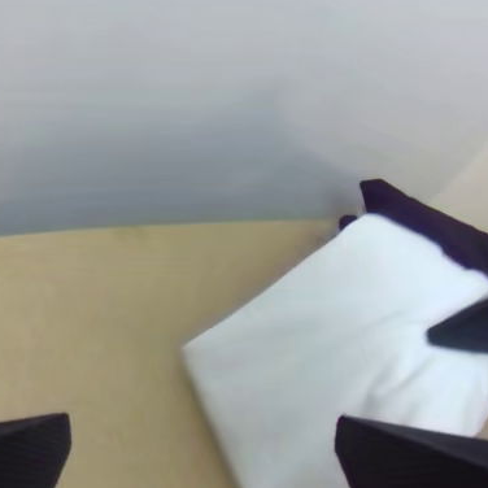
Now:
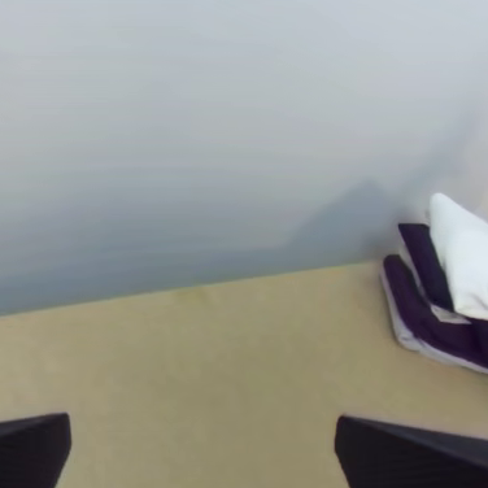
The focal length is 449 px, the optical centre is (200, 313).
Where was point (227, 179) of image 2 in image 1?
[184, 126]
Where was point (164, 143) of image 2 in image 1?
[120, 83]
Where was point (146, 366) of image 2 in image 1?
[76, 305]
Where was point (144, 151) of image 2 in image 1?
[99, 89]
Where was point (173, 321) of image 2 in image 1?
[110, 262]
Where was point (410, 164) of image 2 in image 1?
[379, 133]
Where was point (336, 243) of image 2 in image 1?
[294, 203]
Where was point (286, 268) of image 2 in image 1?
[239, 222]
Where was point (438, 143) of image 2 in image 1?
[410, 116]
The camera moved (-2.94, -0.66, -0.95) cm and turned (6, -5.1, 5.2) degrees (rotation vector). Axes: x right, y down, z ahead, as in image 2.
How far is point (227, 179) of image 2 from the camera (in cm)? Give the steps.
Same point in image 1: (184, 126)
Lens distortion: too large to triangulate
Depth by eye ~ 62.2 cm
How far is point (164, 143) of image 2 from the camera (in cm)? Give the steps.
Same point in image 1: (120, 83)
Lens distortion: too large to triangulate
Depth by eye ~ 52.7 cm
